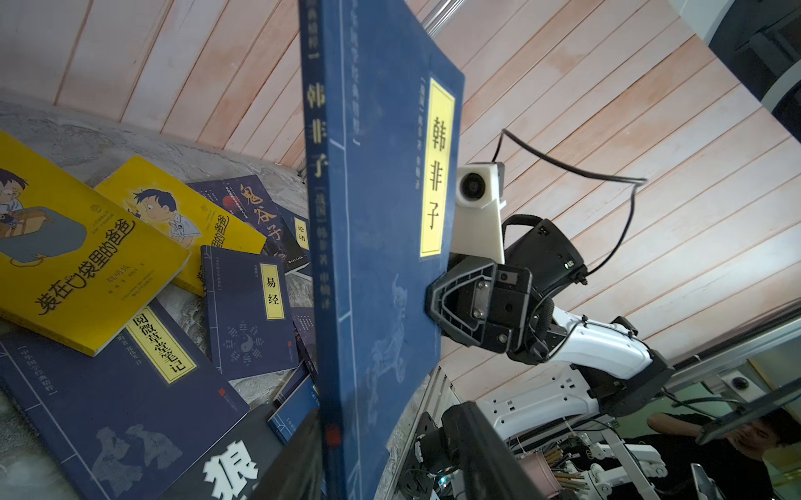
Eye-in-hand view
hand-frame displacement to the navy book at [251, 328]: Left 207 mm / down 187 mm / forward 259 mm
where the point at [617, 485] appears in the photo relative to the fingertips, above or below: Below
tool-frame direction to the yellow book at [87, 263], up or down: Down
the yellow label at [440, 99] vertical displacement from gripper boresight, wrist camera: Up 90 mm
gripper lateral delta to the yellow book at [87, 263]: Left 323 mm
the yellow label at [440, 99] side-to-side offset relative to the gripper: Right 25 mm
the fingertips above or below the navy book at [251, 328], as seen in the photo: Below
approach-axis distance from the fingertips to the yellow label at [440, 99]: 105 mm
